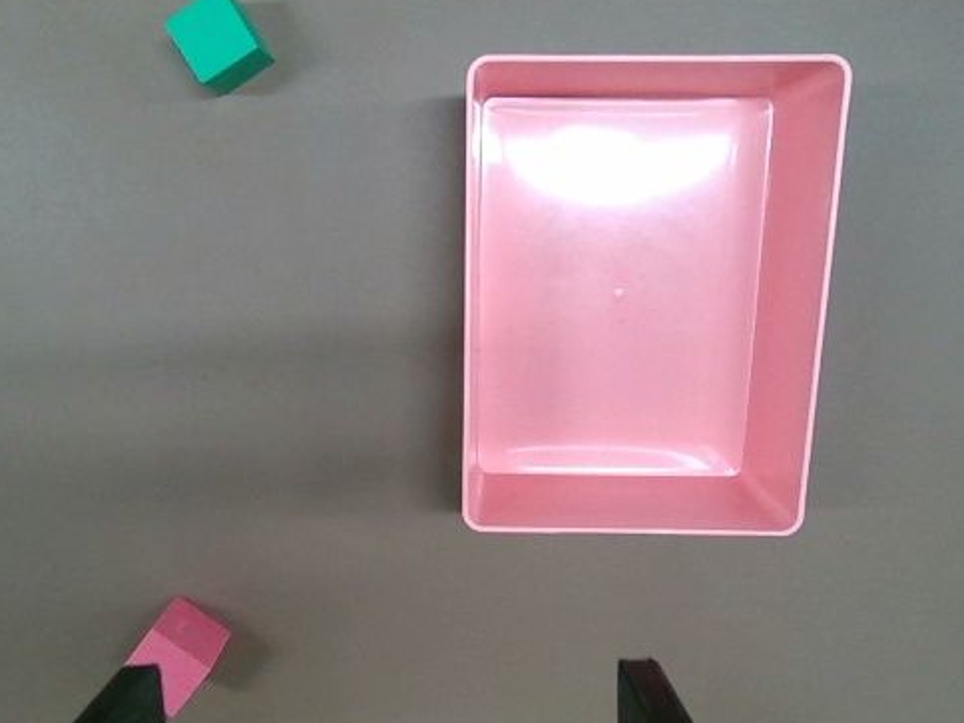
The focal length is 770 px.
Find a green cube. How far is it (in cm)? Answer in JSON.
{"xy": [214, 34], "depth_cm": 53.6}
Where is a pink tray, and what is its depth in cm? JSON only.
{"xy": [652, 200], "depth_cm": 59.7}
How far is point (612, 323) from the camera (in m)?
0.620
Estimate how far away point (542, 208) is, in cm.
60.2
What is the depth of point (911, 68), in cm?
57.0
